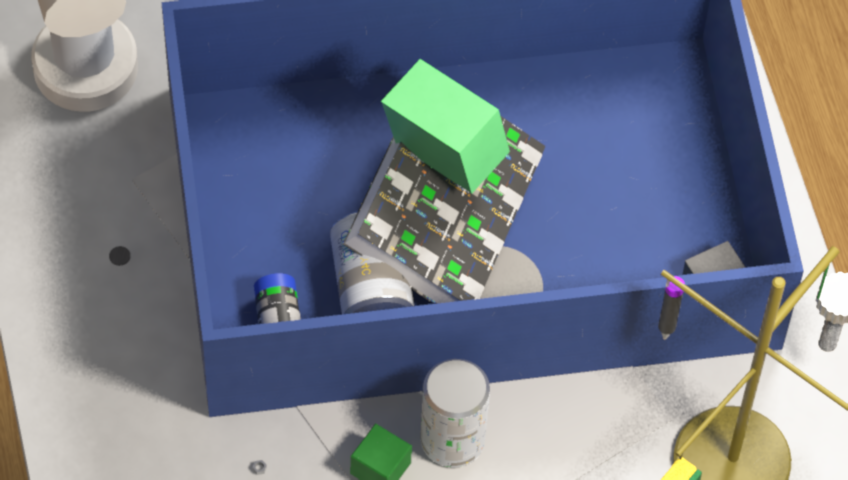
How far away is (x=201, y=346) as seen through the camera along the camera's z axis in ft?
10.300

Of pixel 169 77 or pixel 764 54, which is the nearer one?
pixel 169 77

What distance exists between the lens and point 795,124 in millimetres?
4399

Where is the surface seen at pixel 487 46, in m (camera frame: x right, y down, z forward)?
(0.069, -0.210, 3.351)

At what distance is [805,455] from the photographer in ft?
10.359

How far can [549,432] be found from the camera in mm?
3161

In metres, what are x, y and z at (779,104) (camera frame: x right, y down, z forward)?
(0.508, -0.194, 4.415)

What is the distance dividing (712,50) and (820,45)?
3.760ft

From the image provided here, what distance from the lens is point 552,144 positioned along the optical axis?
131.04 inches

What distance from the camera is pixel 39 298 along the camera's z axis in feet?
10.579

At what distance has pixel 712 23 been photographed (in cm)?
333.5

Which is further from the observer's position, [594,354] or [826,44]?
[826,44]

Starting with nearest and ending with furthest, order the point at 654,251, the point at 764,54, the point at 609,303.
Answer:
1. the point at 609,303
2. the point at 654,251
3. the point at 764,54

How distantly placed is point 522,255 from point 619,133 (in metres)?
0.188

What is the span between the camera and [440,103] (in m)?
3.129

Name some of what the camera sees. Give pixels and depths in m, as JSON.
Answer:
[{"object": "coin", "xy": [119, 255], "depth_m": 3.250}]

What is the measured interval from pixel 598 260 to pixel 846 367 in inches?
11.13

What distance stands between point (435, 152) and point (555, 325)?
21.9 cm
